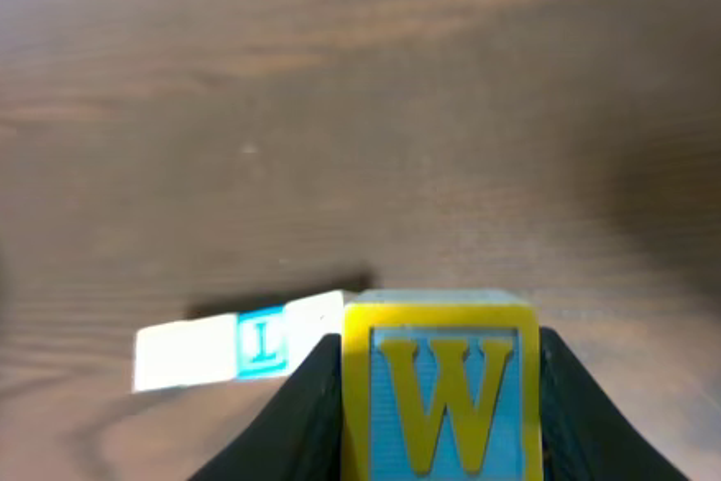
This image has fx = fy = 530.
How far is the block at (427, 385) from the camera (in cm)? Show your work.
True size ≈ 2.8 cm
Edges: (342, 385), (537, 385)
Apparent size = 537 - 342 = 195 px
Depth = focal length × true size / apparent size = 530 × 2.8 / 195 = 7.6 cm
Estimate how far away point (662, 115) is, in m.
0.255
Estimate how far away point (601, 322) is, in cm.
23.8
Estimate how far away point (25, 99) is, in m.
0.413
